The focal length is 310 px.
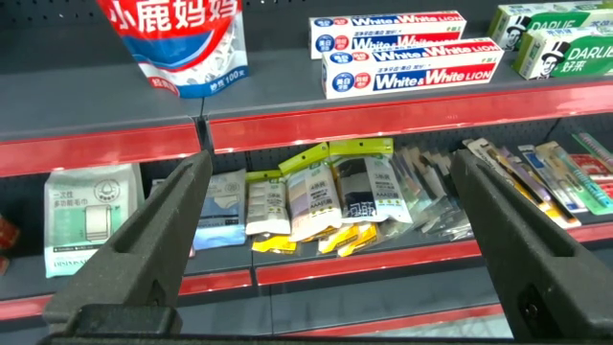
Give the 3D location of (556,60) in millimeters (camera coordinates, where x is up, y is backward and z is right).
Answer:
(134, -377, 305)

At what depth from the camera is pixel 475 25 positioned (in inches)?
19.51

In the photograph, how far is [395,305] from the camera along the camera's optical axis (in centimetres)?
85.8

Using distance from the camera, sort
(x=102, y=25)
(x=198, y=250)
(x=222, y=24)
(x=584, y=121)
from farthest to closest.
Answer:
(x=584, y=121), (x=198, y=250), (x=102, y=25), (x=222, y=24)

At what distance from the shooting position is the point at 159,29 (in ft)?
1.062

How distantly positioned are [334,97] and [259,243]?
433 mm

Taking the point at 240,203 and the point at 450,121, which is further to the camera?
the point at 240,203

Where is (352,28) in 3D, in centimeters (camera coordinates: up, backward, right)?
(18.4, -40.4, 6.4)

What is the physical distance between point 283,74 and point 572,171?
2.774 ft

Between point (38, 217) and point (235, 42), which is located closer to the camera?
point (235, 42)

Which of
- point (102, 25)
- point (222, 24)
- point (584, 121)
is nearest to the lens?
point (222, 24)

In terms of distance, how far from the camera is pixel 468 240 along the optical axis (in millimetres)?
671

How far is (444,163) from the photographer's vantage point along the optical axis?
766 millimetres

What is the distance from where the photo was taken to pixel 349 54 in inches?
13.81

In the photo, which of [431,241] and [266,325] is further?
[266,325]

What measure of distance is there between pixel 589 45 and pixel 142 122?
52.3cm

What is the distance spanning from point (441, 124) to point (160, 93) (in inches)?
13.63

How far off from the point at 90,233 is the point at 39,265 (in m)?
0.160

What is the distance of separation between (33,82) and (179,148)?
0.238 meters

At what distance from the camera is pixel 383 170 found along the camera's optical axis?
0.694 metres

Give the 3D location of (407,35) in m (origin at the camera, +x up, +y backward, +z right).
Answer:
(0.180, -0.416, 0.138)

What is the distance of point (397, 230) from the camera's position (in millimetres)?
639

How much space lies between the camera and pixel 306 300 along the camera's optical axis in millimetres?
884
